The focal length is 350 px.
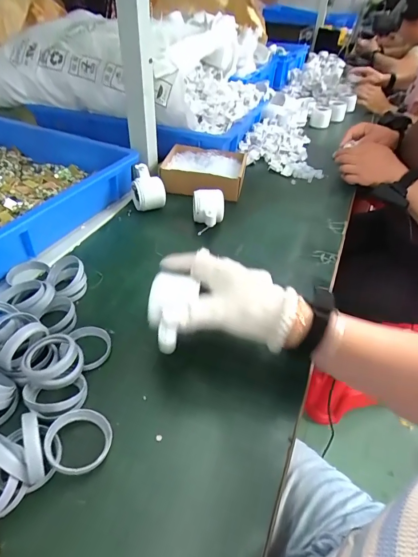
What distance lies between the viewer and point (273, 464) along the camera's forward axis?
33.2cm

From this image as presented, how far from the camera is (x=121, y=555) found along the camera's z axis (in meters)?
0.277

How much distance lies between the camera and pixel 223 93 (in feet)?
3.086

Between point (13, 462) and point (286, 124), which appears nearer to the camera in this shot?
point (13, 462)

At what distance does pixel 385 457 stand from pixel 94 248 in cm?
111.4

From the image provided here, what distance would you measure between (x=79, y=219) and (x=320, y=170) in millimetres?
558

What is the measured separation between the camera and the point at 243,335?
354 mm

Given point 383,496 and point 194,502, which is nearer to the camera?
point 194,502

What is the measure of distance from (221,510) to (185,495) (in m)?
0.034

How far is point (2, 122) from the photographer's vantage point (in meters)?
0.820

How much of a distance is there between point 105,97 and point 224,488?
84.1 centimetres

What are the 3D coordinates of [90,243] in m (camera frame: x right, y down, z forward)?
(-0.195, -0.058, 0.575)

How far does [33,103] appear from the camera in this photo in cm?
94.0

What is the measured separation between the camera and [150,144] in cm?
73.0

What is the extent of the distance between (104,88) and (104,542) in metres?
0.858

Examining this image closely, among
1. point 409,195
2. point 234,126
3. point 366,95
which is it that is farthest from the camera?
point 366,95

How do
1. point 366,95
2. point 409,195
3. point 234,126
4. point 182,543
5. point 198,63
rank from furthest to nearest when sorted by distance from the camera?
point 366,95 > point 198,63 > point 234,126 > point 409,195 > point 182,543

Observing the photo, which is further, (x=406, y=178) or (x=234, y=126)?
(x=234, y=126)

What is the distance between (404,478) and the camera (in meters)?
1.087

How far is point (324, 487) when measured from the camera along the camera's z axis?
0.456 metres

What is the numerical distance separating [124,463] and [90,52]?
0.899 metres

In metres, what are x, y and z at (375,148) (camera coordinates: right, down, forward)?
(0.378, -0.295, 0.790)

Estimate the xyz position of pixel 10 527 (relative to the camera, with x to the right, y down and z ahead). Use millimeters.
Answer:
(-164, 206, 289)
